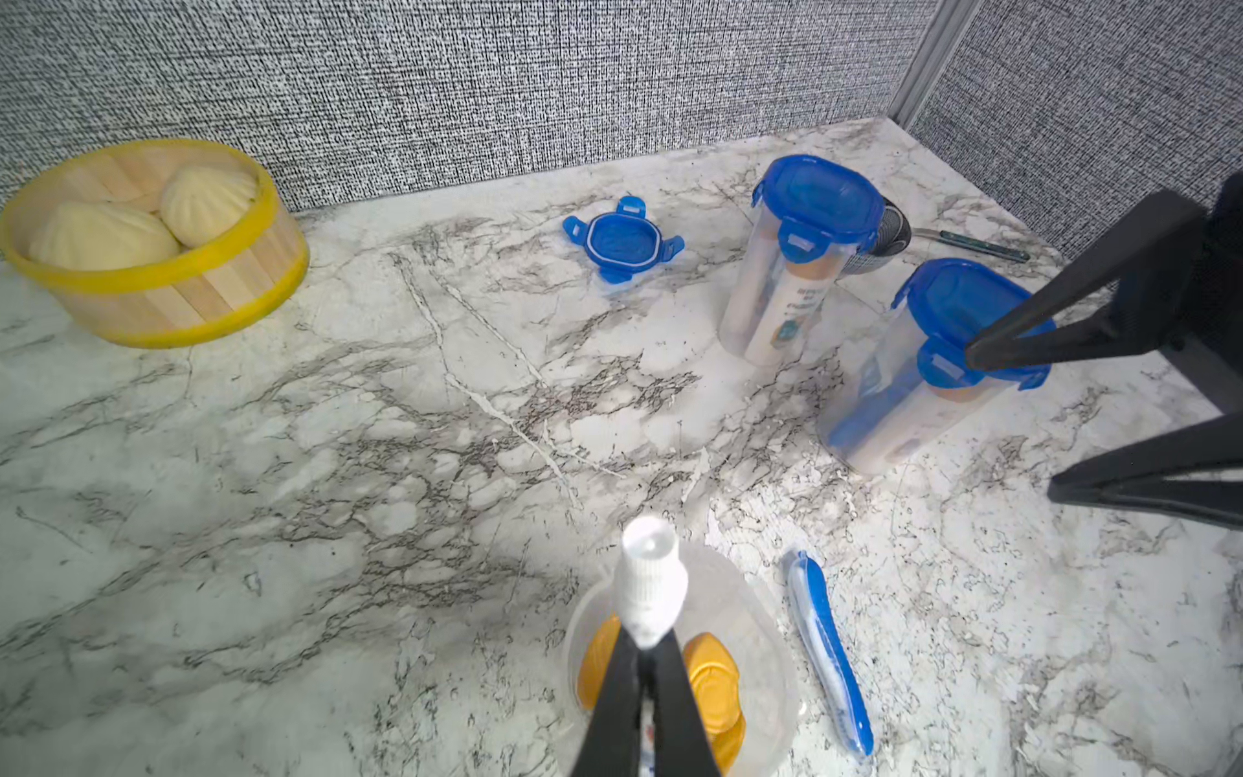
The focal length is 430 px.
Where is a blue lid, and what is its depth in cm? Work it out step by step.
Position in the image: (826, 203)
Opposite edges: (755, 189), (875, 237)
Apparent span = sqrt((875 - 755)**2 + (237 - 189)**2) = 129 px
True span ~ 8.3 cm
Distance = focal length * true span / apparent span = 430 * 8.3 / 129 = 27.7 cm
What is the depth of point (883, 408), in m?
0.30
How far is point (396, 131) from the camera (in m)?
0.44
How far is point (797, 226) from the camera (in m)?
0.28
